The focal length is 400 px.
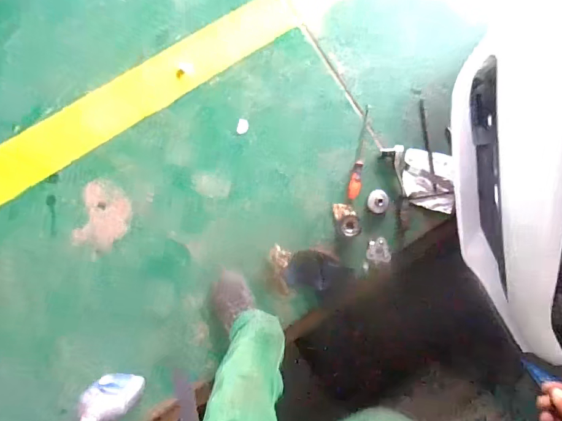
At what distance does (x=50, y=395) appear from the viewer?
1.19 metres

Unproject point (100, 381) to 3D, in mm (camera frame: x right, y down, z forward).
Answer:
(-460, 446, 1070)

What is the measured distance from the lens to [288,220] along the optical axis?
119.1 cm

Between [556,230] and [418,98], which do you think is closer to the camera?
[556,230]

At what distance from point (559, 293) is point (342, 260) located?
58.0 centimetres

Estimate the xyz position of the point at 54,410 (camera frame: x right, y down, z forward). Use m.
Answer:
(-0.635, 0.570, 1.179)

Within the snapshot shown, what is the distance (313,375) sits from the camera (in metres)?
1.14

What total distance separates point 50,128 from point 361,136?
0.84 m

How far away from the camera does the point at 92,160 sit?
1189 mm

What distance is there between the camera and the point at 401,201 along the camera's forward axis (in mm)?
1148

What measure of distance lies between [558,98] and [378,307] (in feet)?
2.35

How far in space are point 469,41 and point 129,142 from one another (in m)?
0.99

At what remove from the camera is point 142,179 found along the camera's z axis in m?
1.17

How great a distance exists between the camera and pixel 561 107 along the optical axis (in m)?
0.66

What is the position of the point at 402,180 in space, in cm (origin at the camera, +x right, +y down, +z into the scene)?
(36.4, -8.9, 117.1)

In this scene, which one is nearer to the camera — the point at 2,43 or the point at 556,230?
the point at 556,230

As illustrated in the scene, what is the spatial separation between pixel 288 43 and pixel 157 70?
1.210ft

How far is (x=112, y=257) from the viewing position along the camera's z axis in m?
1.17

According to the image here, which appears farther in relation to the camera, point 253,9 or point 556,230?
point 253,9

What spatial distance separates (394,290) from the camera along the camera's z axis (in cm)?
116.5

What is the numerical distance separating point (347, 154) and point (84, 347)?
0.94m
